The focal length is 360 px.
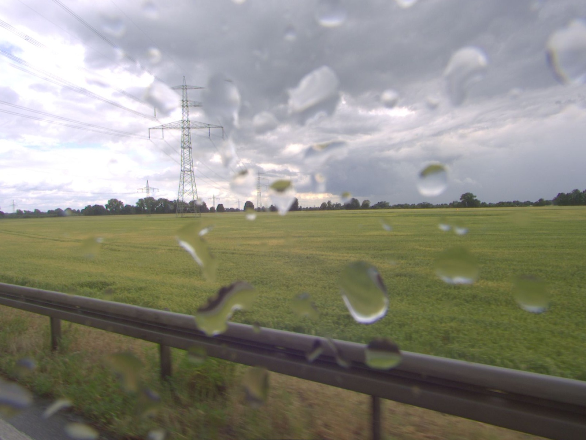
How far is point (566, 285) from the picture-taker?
513 inches

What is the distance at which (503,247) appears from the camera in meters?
25.9

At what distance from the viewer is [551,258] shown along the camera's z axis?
20.3 metres

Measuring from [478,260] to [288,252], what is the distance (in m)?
11.2

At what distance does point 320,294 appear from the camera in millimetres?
11941

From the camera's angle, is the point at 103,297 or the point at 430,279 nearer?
the point at 103,297

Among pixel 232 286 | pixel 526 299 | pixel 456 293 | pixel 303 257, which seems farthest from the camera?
pixel 303 257

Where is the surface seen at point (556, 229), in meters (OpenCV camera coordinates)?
(31.48, 1.06, 43.49)

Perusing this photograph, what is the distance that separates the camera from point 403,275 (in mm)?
14776

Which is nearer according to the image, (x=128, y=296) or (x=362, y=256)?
(x=128, y=296)

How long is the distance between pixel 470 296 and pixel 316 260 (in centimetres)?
949

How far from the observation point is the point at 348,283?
13.2 metres

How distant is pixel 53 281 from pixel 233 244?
55.8 feet

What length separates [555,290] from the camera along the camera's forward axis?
12116mm

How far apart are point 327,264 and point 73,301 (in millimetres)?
11192

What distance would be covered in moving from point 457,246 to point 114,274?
76.3 feet

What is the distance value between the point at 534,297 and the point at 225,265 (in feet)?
41.6

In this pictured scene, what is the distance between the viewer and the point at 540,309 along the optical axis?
387 inches

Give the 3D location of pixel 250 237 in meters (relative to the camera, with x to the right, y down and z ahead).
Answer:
(-4.70, 1.81, 39.38)

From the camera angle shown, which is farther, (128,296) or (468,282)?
(468,282)

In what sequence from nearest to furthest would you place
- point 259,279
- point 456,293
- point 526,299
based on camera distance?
point 526,299 < point 456,293 < point 259,279

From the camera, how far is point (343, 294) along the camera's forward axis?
1183 cm

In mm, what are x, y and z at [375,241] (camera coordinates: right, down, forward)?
(7124, 1820, 31271)
